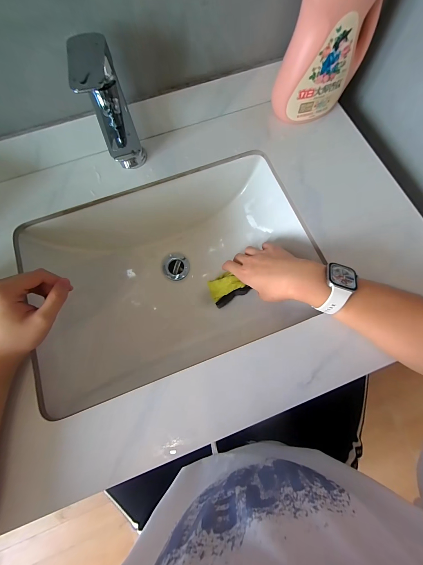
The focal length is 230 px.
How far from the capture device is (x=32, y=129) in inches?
13.56

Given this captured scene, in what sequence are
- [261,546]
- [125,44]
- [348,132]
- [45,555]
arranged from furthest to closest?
[45,555] > [348,132] > [125,44] > [261,546]

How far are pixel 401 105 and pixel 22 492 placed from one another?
0.807 metres

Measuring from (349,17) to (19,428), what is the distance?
66.9 centimetres

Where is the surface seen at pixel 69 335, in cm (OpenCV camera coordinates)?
(-20.7, 7.7, 33.6)

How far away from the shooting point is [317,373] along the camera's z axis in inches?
12.07

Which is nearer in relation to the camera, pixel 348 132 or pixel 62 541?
pixel 348 132

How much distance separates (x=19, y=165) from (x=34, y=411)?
0.368 metres

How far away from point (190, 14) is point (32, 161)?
1.037 ft

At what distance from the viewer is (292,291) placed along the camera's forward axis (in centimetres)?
30.2

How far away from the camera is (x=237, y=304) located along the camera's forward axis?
0.436 meters

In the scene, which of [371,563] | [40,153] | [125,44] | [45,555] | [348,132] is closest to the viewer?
[371,563]

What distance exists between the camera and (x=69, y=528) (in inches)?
39.80

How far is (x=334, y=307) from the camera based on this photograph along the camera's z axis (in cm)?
28.3

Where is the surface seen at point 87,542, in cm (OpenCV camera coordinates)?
(-55.1, 115.3, 102.6)

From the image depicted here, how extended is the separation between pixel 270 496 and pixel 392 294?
27.1cm

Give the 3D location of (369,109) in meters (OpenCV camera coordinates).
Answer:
(0.315, -0.343, 0.459)

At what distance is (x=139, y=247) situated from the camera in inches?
20.15

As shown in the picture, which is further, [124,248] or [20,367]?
[124,248]

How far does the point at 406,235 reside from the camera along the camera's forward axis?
0.362m

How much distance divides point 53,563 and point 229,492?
136.1cm

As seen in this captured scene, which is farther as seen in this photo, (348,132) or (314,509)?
(348,132)

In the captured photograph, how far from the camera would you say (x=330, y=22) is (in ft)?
0.970
